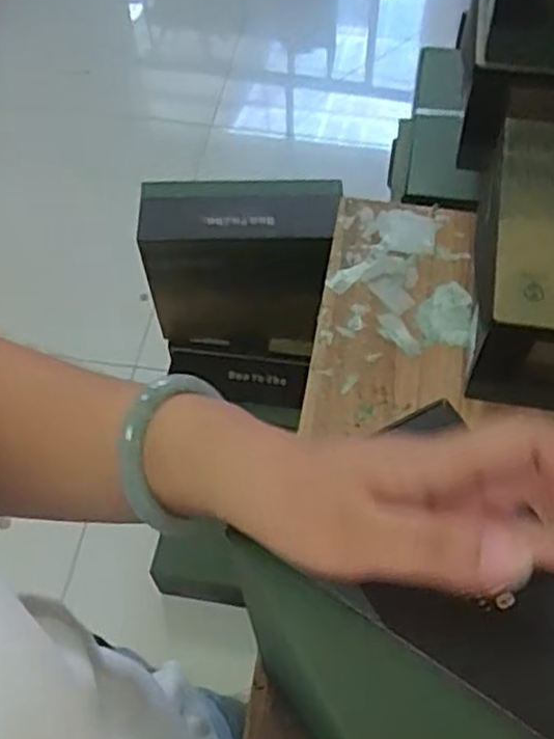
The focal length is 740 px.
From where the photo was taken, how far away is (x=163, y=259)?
124.2 cm

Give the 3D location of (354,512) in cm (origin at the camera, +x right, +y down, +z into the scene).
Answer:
(2.6, 4.9, 24.5)

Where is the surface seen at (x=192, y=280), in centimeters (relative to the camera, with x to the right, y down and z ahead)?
(-13.8, -13.7, 127.6)

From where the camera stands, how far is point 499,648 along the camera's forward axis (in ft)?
1.004

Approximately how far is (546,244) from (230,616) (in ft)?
3.024

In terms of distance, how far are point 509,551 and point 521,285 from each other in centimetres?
47.5

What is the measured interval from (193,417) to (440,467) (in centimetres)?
10.2

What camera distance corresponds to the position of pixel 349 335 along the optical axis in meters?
0.811

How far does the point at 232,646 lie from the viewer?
1.309 m

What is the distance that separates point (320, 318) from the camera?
0.822 metres

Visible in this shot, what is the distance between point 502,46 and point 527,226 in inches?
8.66

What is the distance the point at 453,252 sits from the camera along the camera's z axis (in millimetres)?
859

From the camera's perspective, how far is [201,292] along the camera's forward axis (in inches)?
50.77

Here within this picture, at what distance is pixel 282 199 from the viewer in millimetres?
1243

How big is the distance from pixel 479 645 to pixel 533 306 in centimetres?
40.7

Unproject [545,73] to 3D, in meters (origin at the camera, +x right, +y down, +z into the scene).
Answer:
(0.276, -0.295, 0.800)

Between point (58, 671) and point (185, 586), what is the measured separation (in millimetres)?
1151

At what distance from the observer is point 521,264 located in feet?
2.206
